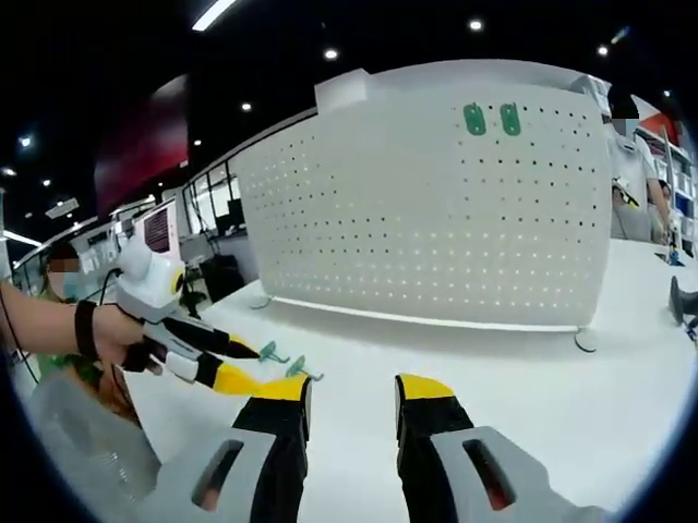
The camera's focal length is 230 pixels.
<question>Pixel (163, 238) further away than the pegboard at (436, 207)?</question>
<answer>yep</answer>
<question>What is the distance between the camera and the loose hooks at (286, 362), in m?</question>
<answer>I'd say 0.333 m.</answer>
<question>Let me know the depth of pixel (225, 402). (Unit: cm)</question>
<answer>24.9 cm, roughly.</answer>
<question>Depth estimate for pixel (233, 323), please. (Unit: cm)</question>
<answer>Maybe 47.2 cm.</answer>
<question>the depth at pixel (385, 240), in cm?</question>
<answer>36.1 cm.</answer>
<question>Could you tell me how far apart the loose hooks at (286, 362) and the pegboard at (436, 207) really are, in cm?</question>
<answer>Roughly 32.5 cm.</answer>
